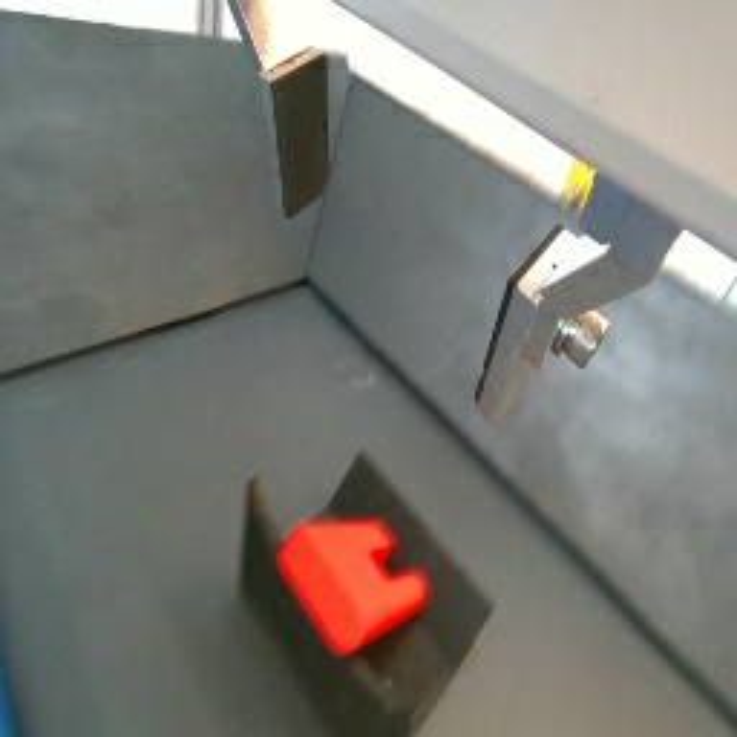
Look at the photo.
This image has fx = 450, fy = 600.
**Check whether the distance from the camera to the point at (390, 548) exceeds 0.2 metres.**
yes

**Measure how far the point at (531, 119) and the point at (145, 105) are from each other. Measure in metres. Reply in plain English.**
The real-world distance between the point at (531, 119) and the point at (145, 105) is approximately 0.435 metres.

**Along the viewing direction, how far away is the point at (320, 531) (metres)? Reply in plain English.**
As far as I can tell, the point at (320, 531) is 0.232 metres from the camera.

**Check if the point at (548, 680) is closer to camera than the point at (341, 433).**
yes

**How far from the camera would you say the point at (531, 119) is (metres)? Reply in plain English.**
Relative to the camera, the point at (531, 119) sits at a depth of 0.074 metres.

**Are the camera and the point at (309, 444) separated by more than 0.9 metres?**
no

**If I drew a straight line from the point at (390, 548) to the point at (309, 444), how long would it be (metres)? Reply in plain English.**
Measured point to point, the point at (390, 548) and the point at (309, 444) are 0.105 metres apart.

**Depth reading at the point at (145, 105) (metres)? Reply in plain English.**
Seen from the camera, the point at (145, 105) lies at a depth of 0.412 metres.

